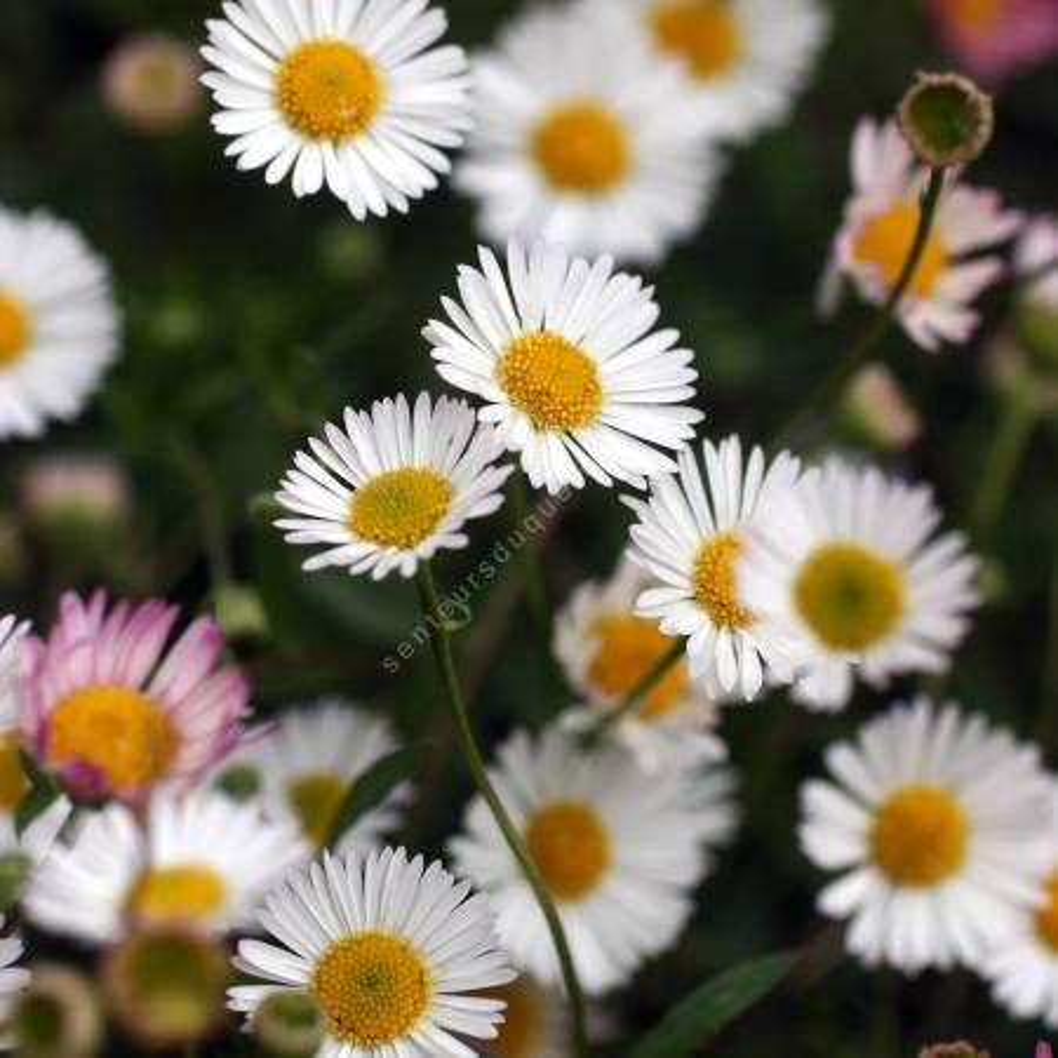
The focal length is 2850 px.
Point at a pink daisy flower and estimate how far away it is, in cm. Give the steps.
Location: (894, 238)
Opposite edges: (856, 128), (969, 337)
Size in the image = √((969 − 856)² + (337 − 128)²) = 238 px
Physical size ≈ 1.9 cm
Depth = focal length × physical size / size in the image = 2850 × 1.9 / 238 = 22.8 cm
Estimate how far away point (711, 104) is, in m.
0.285
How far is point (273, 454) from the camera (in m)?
0.256
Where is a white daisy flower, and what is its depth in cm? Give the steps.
Location: (163, 868)
Opposite edges: (27, 894), (304, 842)
Size in the image = √((304 − 27)² + (894 − 842)²) = 282 px
Physical size ≈ 1.8 cm
Depth = focal length × physical size / size in the image = 2850 × 1.8 / 282 = 18.2 cm
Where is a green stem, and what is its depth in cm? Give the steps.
Location: (880, 320)
Opposite edges: (781, 436), (943, 170)
Size in the image = √((943 − 781)² + (436 − 170)²) = 311 px
Physical size ≈ 2.4 cm
Depth = focal length × physical size / size in the image = 2850 × 2.4 / 311 = 22.0 cm
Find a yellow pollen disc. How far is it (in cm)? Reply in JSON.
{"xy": [114, 734], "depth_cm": 18.3}
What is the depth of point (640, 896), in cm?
22.1
